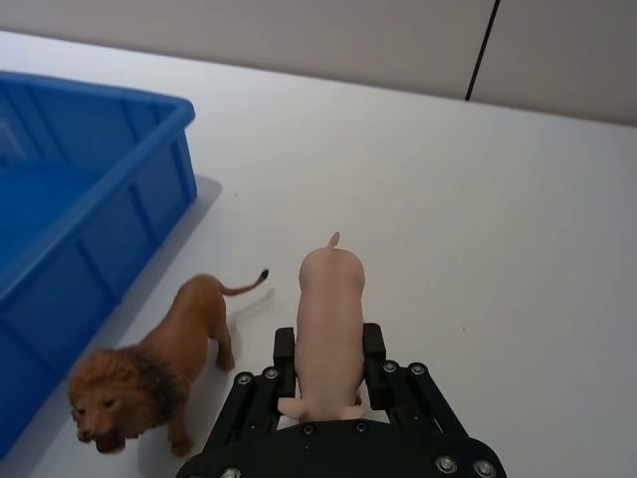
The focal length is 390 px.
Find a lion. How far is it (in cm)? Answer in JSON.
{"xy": [149, 369], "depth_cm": 13.8}
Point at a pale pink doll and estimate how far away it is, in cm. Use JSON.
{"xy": [330, 314], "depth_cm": 15.8}
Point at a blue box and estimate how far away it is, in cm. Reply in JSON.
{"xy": [100, 229], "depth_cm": 19.8}
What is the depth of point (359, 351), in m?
0.16
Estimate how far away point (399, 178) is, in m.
0.32
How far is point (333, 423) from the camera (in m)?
0.12
